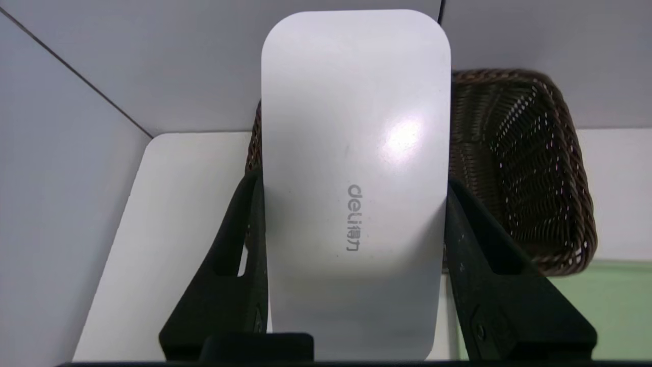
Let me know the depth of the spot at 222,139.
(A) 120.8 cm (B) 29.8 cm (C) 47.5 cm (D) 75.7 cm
(C)

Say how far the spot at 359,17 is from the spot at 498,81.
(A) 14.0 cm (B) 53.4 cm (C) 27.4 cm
(C)

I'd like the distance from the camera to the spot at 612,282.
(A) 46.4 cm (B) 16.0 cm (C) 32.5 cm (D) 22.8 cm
(C)

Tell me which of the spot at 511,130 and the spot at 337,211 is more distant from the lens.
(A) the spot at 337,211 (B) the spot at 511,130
(B)

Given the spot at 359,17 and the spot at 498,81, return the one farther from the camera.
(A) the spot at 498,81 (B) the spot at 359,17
(A)

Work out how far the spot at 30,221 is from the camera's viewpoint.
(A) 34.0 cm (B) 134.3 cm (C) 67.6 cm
(A)

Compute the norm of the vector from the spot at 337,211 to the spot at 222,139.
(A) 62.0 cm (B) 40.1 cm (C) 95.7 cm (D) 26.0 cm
(B)

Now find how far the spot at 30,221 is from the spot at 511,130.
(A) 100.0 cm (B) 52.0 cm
(B)

